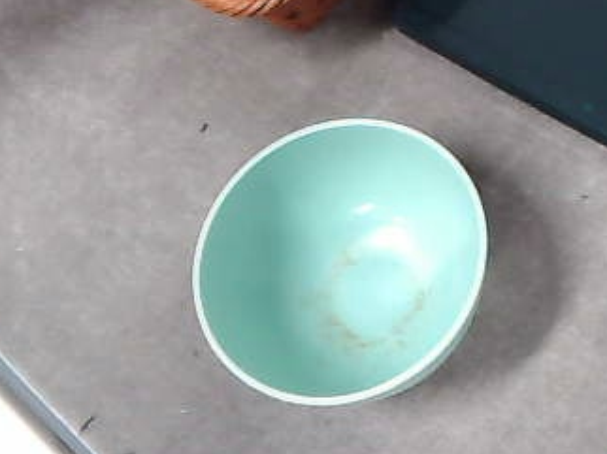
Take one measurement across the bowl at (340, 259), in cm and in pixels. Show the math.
Physical span ≈ 12.0 cm
Edges: (193, 262), (487, 262)
Apparent span = 487 - 193 = 294 px
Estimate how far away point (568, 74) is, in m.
0.390
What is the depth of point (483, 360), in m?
0.359
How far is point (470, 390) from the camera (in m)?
0.356
